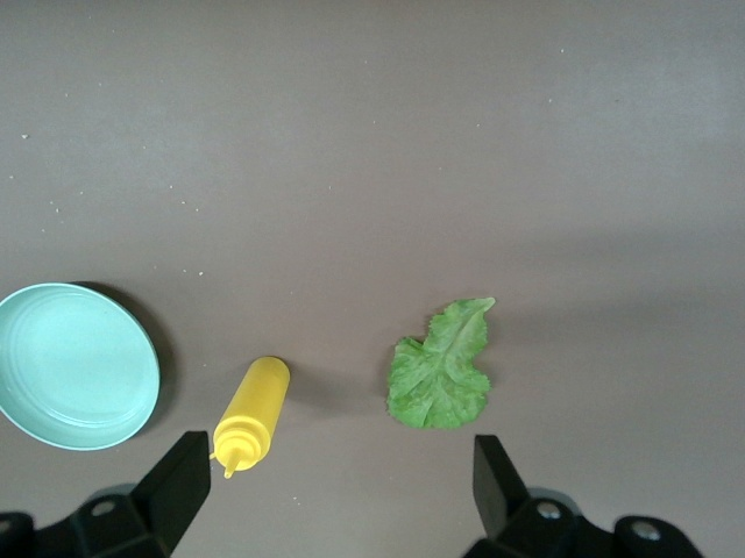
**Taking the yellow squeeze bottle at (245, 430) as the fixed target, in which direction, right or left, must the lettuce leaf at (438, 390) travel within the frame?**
left

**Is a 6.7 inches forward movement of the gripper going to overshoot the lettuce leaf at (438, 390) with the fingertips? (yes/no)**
no

